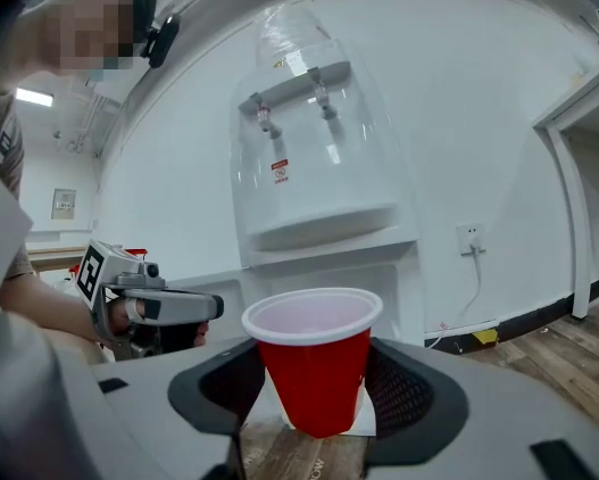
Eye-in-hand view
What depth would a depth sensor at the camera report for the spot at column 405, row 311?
0.229m
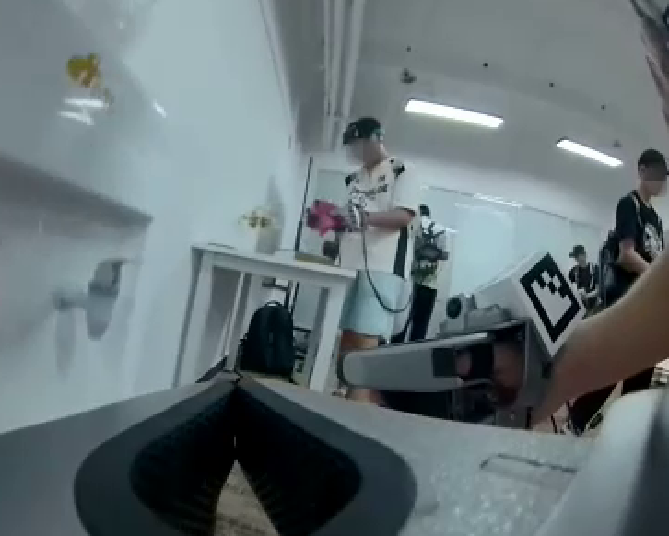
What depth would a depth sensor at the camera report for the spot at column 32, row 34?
0.058m
